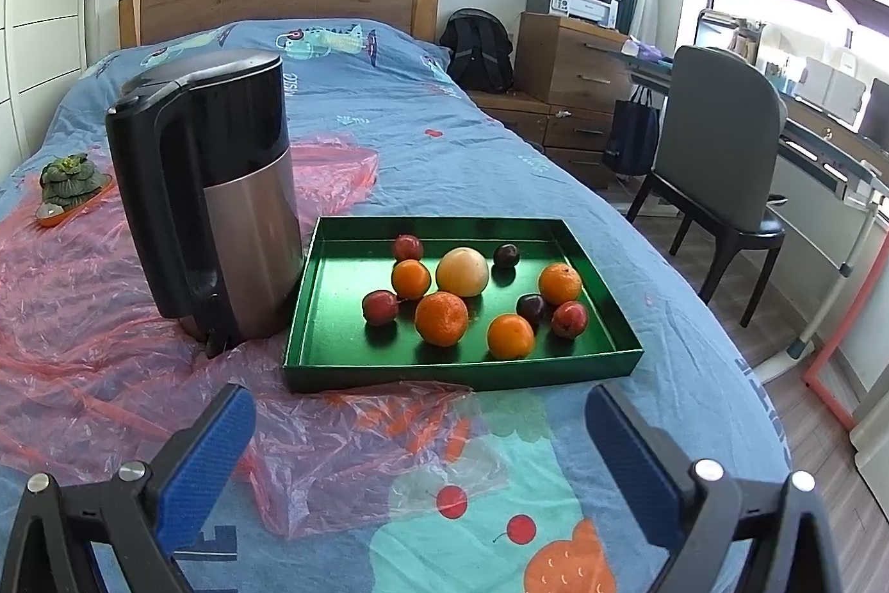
If this photo were mirrored top-to-bottom, would the orange seen at 440,317 appear on the right or left of the kettle?
Answer: right
Which side of the kettle would I tap, left or right as seen in the image, to move it farther from the orange seen at 440,317?
Answer: right
Of the statements the orange seen at 440,317 is nearer or the kettle is nearer, regarding closeness to the lens, which one holds?
Answer: the kettle is nearer
Were both items moved onto the same ray from the camera without changing their distances, which would be the occluded one, the orange seen at 440,317 or the kettle?
Answer: the orange
